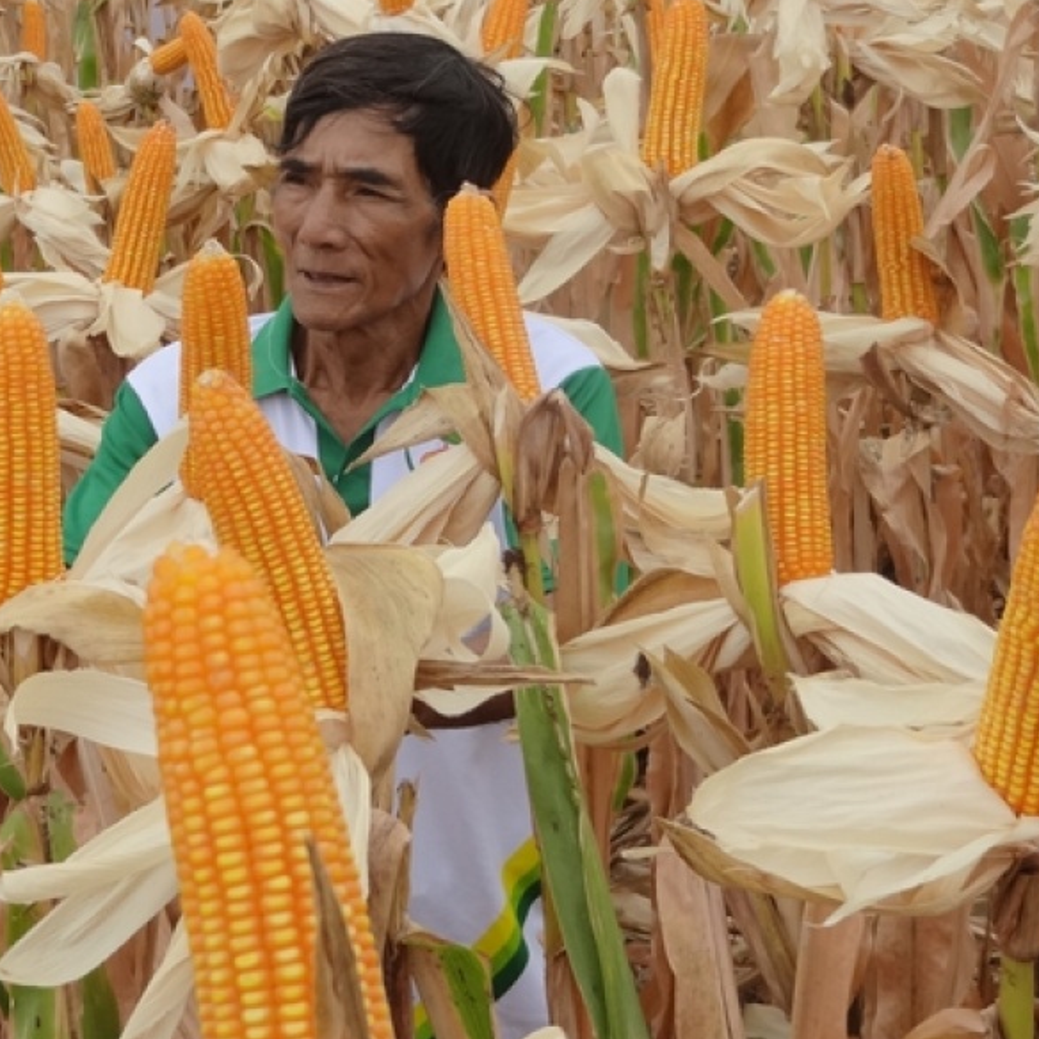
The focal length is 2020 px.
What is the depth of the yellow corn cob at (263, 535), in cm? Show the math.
Endpoints: (212, 370), (346, 710)
Actual size ≈ 28.6 cm
Size in pixels = sqrt((346 - 212)^2 + (710 - 370)^2) = 365 px
Distance = focal length * actual size / size in pixels = 2020 * 28.6 / 365 = 158.3 cm
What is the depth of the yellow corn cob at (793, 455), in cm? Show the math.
Endpoints: (779, 293), (791, 583)
Actual size ≈ 30.1 cm
Size in pixels = sqrt((791 - 779)^2 + (583 - 293)^2) = 290 px
Distance = focal length * actual size / size in pixels = 2020 * 30.1 / 290 = 209.7 cm
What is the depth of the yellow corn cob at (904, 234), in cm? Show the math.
Endpoints: (892, 144), (911, 317)
Actual size ≈ 27.2 cm
Size in pixels = sqrt((911 - 892)^2 + (317 - 144)^2) = 174 px
Distance = focal length * actual size / size in pixels = 2020 * 27.2 / 174 = 315.8 cm
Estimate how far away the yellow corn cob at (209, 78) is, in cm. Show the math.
Endpoints: (187, 11), (222, 130)
Actual size ≈ 31.5 cm
Size in pixels = sqrt((222 - 187)^2 + (130 - 11)^2) = 124 px
Distance = focal length * actual size / size in pixels = 2020 * 31.5 / 124 = 513.1 cm
